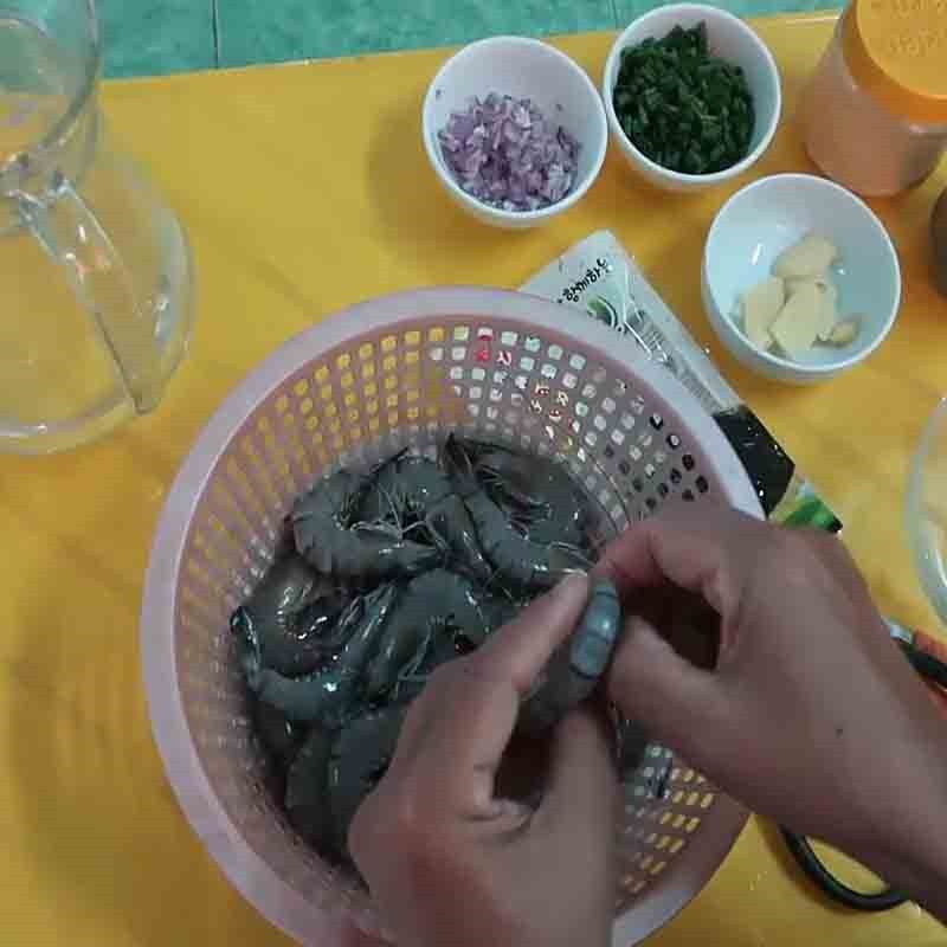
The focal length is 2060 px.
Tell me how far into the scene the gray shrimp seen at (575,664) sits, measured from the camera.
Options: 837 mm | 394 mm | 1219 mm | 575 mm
837 mm
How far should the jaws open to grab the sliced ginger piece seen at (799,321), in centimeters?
2.2 cm
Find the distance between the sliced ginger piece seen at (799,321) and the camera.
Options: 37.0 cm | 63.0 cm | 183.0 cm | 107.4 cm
107.4 cm
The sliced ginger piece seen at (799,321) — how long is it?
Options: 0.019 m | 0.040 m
0.040 m
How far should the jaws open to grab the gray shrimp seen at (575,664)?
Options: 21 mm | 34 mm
21 mm
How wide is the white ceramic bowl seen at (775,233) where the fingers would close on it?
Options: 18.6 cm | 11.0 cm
11.0 cm
